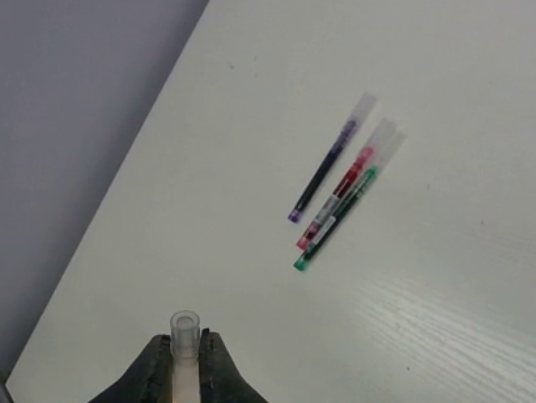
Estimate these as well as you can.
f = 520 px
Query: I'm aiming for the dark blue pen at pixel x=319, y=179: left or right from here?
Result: right
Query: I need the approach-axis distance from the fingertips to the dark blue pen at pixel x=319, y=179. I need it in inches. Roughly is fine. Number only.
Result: 12
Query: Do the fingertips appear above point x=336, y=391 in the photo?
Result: yes
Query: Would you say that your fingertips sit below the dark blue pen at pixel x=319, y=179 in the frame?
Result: yes
